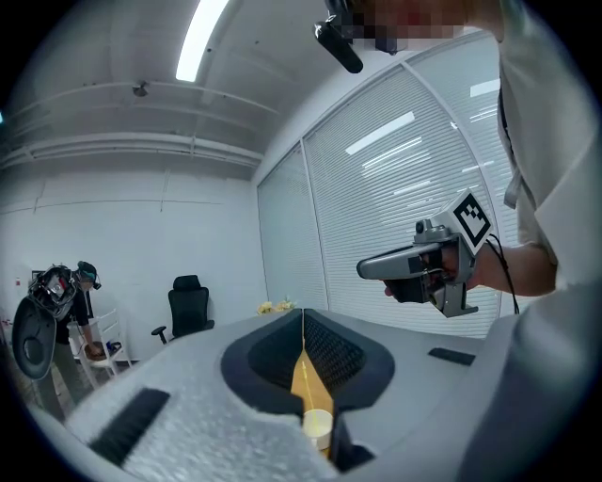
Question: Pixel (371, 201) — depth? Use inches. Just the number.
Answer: 35

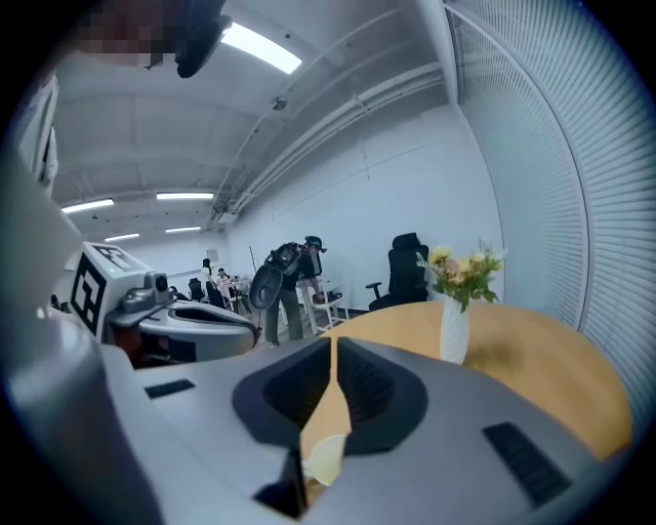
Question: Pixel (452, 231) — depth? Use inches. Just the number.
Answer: 60

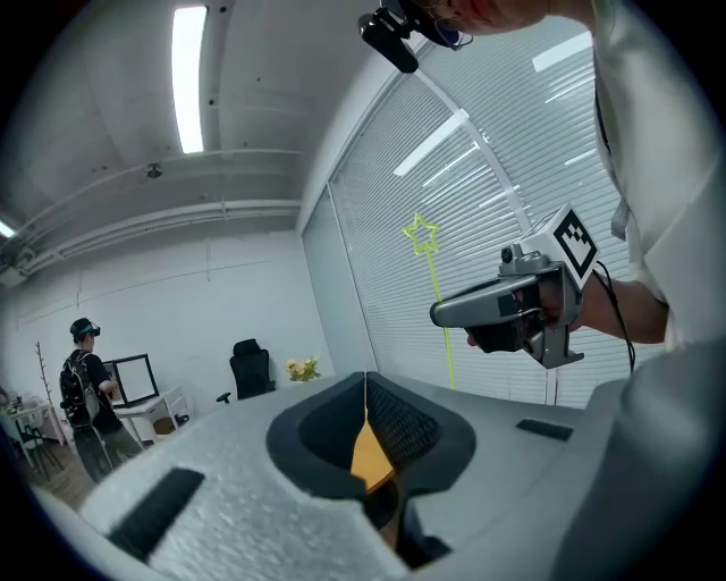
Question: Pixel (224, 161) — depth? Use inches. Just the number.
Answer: 67

